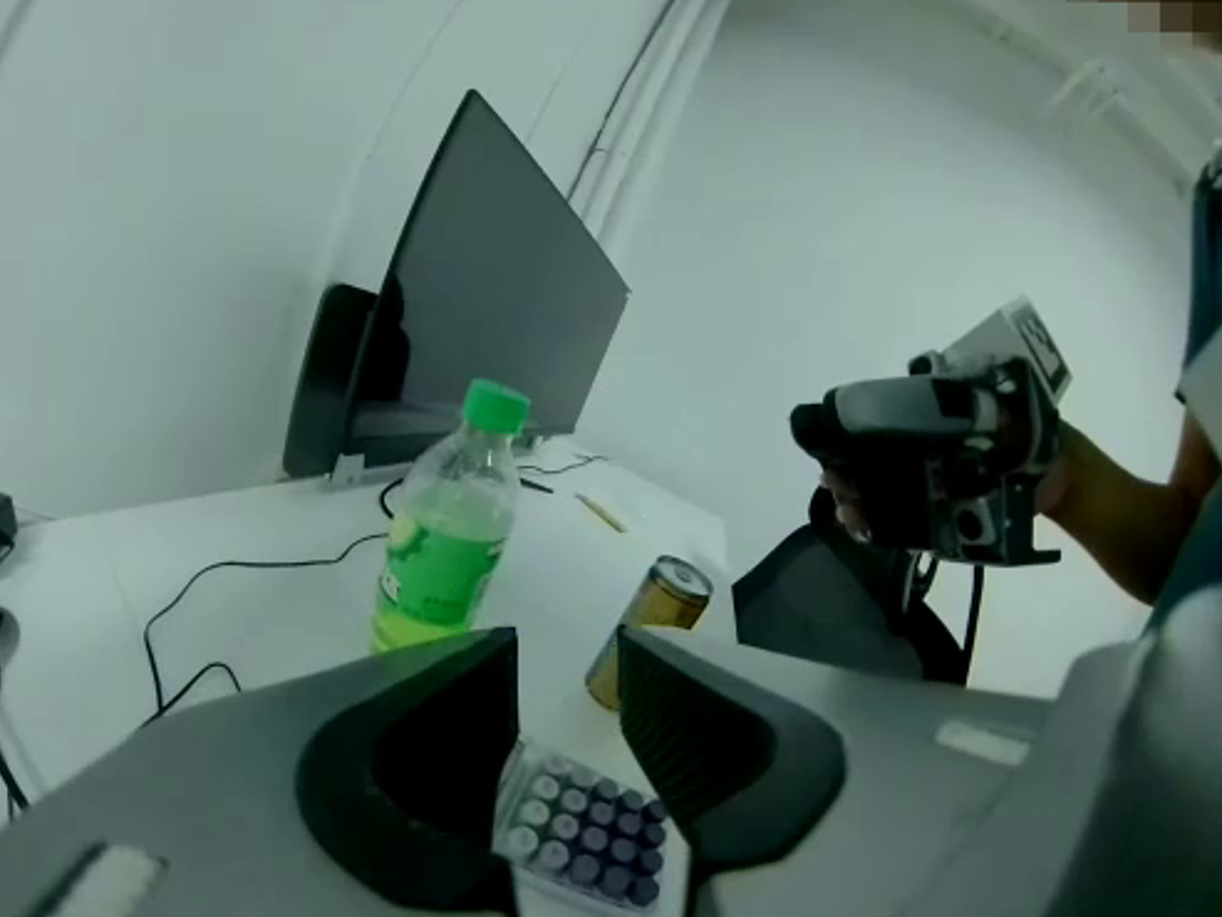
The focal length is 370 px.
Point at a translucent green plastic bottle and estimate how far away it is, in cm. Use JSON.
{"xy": [442, 529], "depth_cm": 16.1}
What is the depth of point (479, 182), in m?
0.315
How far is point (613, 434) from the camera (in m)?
1.250
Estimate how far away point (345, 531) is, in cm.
38.0
